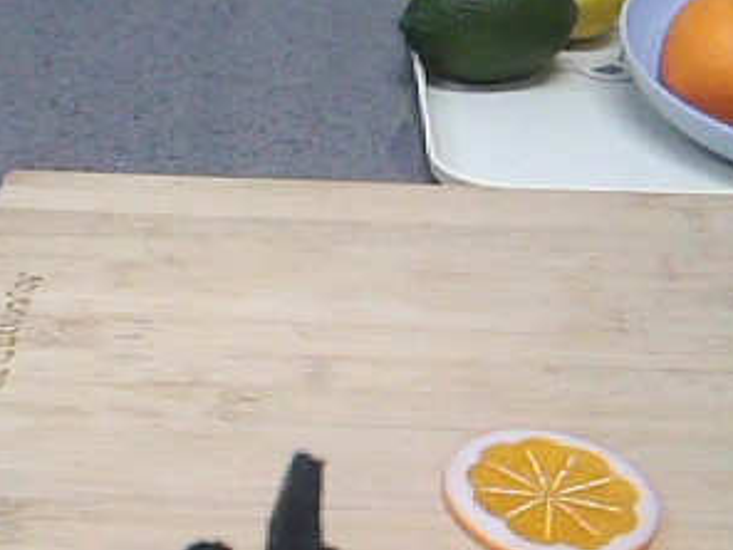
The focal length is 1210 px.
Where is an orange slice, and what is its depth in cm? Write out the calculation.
Position in the image: (555, 504)
Endpoints: (448, 475), (657, 527)
Apparent span = sqrt((657 - 448)**2 + (527 - 475)**2) = 215 px
Physical span ~ 5.7 cm
Distance from the camera = focal length * physical span / apparent span = 1210 * 5.7 / 215 = 32.1 cm
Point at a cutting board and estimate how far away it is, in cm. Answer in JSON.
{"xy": [142, 338], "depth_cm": 40.6}
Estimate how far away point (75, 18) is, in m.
0.718
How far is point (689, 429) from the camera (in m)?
0.370
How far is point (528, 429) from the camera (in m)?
0.363
